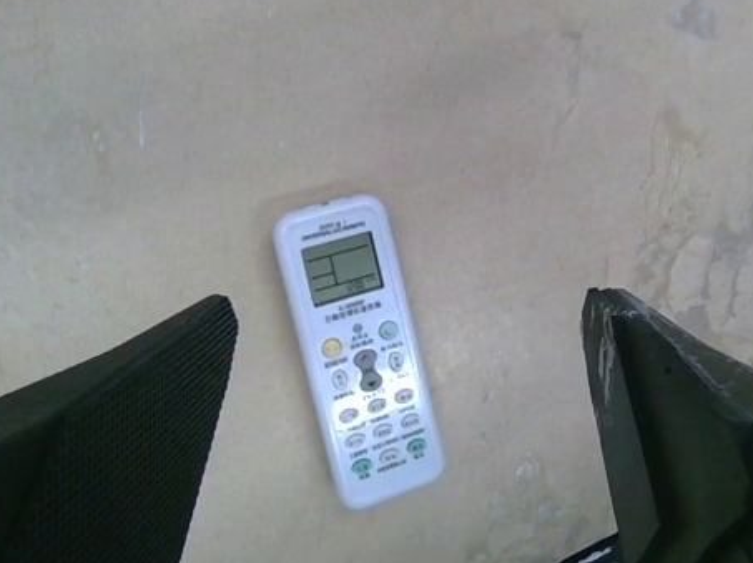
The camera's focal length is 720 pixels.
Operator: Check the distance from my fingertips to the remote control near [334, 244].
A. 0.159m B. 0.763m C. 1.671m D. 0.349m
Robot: A.
